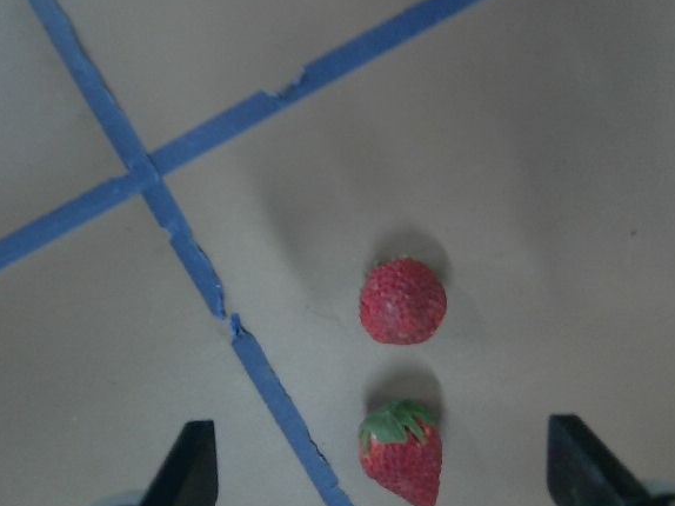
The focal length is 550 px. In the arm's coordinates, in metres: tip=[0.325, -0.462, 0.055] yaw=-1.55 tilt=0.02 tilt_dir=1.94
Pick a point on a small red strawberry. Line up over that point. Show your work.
Small red strawberry: at (399, 437)
Where the gripper would land: (371, 363)
Error right in the image ≈ 0.009 m
Error up in the image ≈ -0.019 m
Image right, in the arm's axes = (cos(yaw), sin(yaw)) = (cos(-1.55), sin(-1.55)) = (0.021, -1.000)
Image up, in the arm's axes = (-sin(yaw), cos(yaw)) = (1.000, 0.021)
Move = error right · image right + error up · image up = 0.009 · (0.021, -1.000) + (-0.019) · (1.000, 0.021) = (-0.019, -0.009) m
New position = tip + move = (0.325, -0.462) + (-0.019, -0.009) = (0.306, -0.471) m
Length of the move = √((-0.019)² + (-0.009)²) = 0.021 m
Lined up before moving (within 0.02 m)? 0.021 ≥ 0.02, so no
